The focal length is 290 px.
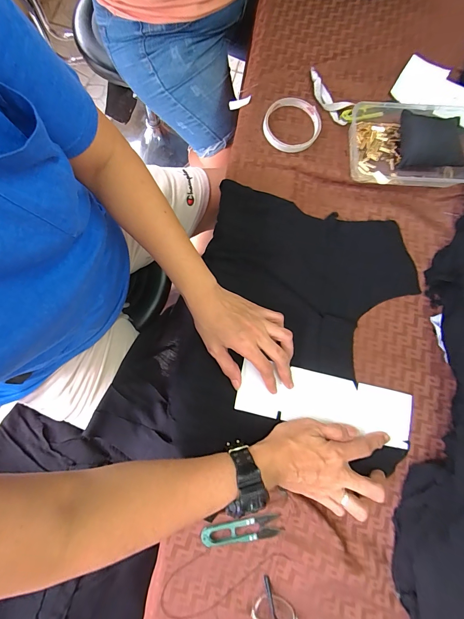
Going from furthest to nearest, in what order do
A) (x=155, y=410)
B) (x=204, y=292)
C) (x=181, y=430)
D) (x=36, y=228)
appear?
(x=155, y=410)
(x=181, y=430)
(x=204, y=292)
(x=36, y=228)

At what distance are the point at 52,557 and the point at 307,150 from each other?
53.9cm

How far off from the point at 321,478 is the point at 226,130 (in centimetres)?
66.1

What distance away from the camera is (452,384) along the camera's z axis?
1.496 ft

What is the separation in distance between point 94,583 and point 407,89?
2.948 feet

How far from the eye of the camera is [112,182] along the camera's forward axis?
31.4cm

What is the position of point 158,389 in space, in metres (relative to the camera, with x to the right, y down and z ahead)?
(-0.134, 0.127, 0.523)

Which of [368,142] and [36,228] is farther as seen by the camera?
[368,142]

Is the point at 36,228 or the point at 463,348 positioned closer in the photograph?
the point at 36,228

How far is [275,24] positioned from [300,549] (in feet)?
2.481

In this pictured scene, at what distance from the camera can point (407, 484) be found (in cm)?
44.3

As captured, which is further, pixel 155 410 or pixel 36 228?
pixel 155 410

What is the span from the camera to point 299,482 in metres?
0.397

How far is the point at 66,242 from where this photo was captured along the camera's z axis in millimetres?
277

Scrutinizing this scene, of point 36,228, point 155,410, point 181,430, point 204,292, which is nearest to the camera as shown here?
point 36,228

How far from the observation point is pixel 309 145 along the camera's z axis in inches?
16.44

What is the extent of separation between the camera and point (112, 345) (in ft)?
1.680

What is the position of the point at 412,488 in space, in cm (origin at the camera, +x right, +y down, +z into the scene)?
(21.9, 21.3, 43.7)

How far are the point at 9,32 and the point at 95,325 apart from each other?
353mm

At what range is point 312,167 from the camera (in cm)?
42.7

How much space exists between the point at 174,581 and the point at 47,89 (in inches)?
22.03

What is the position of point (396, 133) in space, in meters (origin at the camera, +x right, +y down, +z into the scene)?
(0.247, -0.278, 0.440)

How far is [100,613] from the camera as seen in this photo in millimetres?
499
